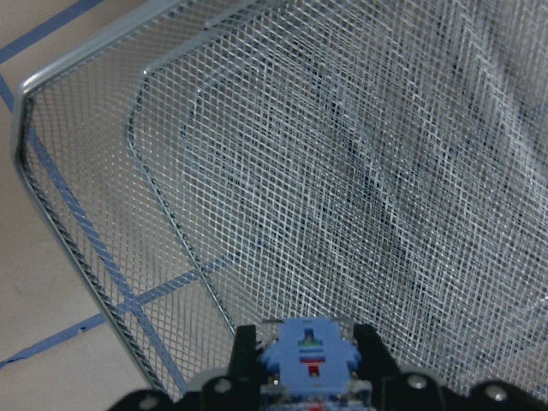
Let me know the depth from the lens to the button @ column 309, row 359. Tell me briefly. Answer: Close to 132 mm.
